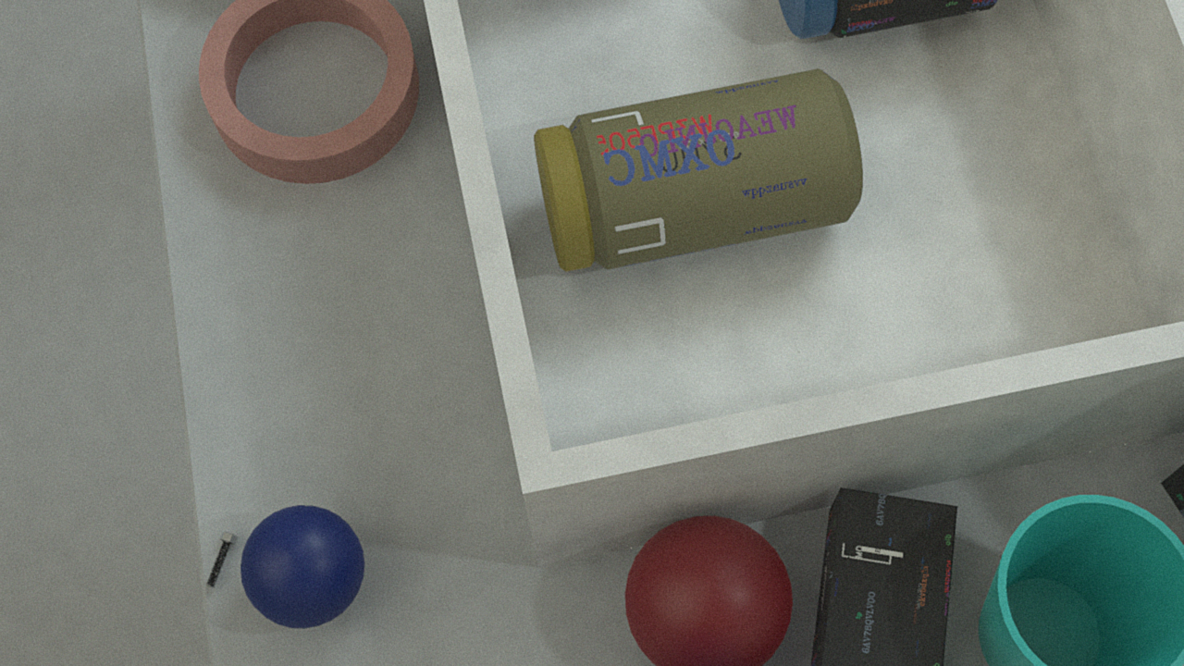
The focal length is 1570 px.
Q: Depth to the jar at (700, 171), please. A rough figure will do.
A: It's roughly 66 centimeters from the lens.
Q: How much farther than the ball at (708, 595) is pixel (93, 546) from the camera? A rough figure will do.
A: Pixel (93, 546) is 72 centimeters farther back.
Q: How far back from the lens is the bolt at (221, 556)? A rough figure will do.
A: It's 67 centimeters away.
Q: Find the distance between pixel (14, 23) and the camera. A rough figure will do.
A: 149 centimeters or so.
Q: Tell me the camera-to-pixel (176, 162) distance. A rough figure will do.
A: It's about 74 centimeters away.
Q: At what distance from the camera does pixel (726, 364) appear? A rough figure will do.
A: Somewhere near 69 centimeters.
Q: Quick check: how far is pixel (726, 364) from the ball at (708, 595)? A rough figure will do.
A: I'd say 13 centimeters.
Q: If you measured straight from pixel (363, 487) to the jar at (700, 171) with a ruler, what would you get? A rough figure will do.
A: Looks like 20 centimeters.
